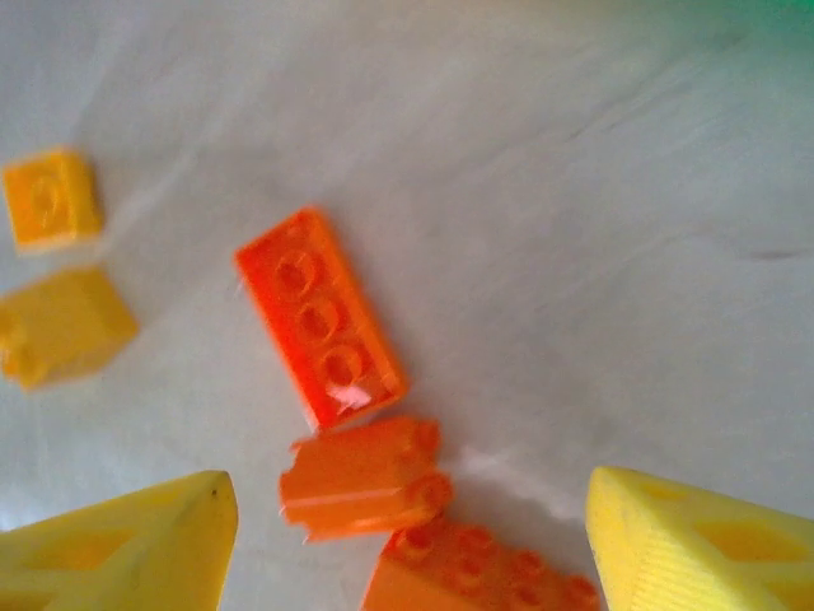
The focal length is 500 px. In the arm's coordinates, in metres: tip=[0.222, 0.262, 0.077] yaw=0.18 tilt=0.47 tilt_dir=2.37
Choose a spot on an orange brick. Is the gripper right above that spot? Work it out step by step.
Orange brick: pixel (369, 477)
Spot straight below the gripper: (467, 404)
Offset right in the image ≈ -0.023 m
Offset up in the image ≈ -0.014 m
Image right, in the arm's axes = (cos(yaw), sin(yaw)) = (cos(0.18), sin(0.18)) = (0.984, 0.179)
Image up, in the arm's axes = (-sin(yaw), cos(yaw)) = (-0.179, 0.984)
Move = offset right × image right + offset up × image up = -0.023 × (0.984, 0.179) + (-0.014) × (-0.179, 0.984) = (-0.020, -0.018) m
New position = tip + move = (0.222, 0.262) + (-0.020, -0.018) = (0.202, 0.244) m
Distance to move = √((-0.020)² + (-0.018)²) = 0.027 m
Lined up (within 0.02 m)? 0.027 ≥ 0.02, so no
